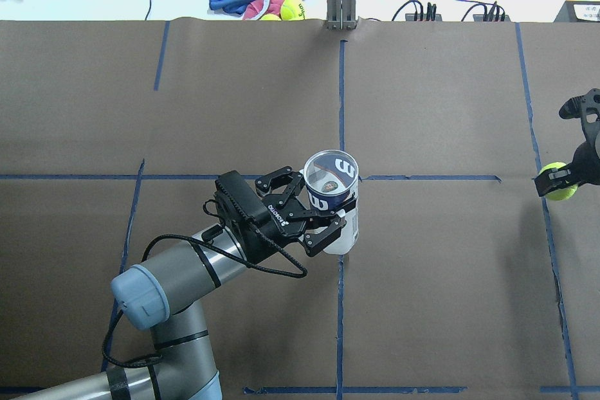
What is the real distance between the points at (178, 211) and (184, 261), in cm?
35.4
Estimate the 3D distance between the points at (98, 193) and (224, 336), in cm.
38.9
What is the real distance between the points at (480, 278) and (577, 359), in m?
0.209
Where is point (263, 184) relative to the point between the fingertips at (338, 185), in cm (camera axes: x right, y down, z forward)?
-10.8, 0.2, -2.6
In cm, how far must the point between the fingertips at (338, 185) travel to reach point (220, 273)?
21.8
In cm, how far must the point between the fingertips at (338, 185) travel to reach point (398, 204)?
23.4
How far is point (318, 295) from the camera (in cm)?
81.6
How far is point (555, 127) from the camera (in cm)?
93.9
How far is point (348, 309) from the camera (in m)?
0.799
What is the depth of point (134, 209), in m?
0.864
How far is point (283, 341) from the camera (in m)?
0.786
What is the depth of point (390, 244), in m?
0.850
